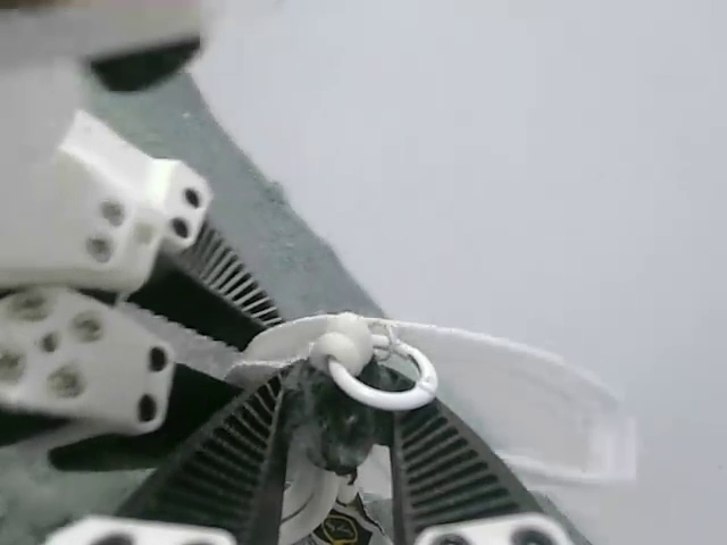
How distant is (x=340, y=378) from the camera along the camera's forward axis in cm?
11.3

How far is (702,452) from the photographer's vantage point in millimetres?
413

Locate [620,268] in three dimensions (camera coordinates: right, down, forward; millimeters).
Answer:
(208, -4, 431)

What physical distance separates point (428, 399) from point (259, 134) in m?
0.568

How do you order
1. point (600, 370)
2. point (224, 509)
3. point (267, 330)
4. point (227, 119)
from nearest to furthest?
point (224, 509), point (267, 330), point (600, 370), point (227, 119)

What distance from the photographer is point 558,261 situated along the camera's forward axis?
0.461 m

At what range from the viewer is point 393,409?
10.8 centimetres

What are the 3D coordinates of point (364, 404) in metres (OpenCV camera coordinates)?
(-0.002, 0.030, 0.115)

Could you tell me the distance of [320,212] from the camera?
58.5cm

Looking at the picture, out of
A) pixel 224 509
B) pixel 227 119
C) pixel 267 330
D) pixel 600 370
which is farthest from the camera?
pixel 227 119

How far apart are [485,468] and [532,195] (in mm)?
409

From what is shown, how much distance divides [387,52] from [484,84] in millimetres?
112

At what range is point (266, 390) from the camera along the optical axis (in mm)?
119

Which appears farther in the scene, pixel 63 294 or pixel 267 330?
pixel 267 330

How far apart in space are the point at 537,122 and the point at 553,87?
3.0cm

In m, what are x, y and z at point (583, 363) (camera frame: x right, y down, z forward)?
(0.187, 0.081, 0.458)

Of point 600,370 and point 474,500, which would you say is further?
point 600,370

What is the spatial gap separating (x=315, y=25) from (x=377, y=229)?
23.6 cm

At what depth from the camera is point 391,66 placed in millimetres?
523

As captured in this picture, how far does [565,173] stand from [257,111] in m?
0.368

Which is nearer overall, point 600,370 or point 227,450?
point 227,450

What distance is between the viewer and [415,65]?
50.9 cm

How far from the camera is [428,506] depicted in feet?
0.279
